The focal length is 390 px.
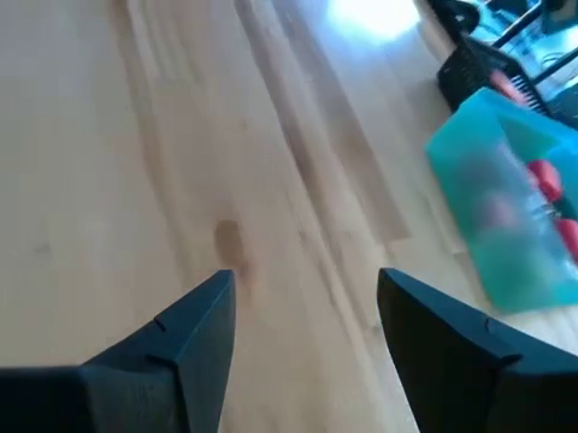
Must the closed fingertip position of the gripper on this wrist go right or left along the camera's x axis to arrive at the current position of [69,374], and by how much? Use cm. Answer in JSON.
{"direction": "left", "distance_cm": 2.7}

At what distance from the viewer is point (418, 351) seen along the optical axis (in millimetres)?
83

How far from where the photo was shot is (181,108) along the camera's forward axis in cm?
22.1

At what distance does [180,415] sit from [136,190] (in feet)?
0.461

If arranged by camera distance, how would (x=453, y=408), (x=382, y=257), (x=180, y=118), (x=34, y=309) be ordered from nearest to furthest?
1. (x=453, y=408)
2. (x=34, y=309)
3. (x=180, y=118)
4. (x=382, y=257)

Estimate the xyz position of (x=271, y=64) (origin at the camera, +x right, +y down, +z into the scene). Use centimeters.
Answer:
(-1.3, -11.5, 29.4)

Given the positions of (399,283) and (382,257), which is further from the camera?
(382,257)

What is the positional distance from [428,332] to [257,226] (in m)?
0.143

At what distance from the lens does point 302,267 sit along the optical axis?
0.718ft

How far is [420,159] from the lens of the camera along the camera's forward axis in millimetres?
360

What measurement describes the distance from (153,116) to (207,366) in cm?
16.7

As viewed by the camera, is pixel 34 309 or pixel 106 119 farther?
pixel 106 119

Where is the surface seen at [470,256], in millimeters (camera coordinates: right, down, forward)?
(151, 34, 329)

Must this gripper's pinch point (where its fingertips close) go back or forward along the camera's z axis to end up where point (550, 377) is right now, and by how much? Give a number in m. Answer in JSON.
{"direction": "back", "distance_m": 0.059}

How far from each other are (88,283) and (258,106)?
161 mm

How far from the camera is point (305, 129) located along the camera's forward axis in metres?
0.280

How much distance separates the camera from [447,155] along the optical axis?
0.349 metres

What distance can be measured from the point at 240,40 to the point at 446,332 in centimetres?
26.9

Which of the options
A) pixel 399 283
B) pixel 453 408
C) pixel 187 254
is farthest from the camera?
pixel 187 254

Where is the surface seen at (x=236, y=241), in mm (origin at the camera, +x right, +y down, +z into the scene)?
(-27, 13, 202)

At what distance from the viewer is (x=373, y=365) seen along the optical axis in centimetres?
21.6

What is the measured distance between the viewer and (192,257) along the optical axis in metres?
0.183

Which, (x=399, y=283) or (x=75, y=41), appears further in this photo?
(x=75, y=41)

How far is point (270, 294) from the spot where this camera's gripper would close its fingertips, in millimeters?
93

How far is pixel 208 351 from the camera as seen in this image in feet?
0.247

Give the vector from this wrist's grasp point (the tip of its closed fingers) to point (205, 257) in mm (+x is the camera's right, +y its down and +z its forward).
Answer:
(-48, 1, 77)

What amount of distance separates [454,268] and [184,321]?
279 mm
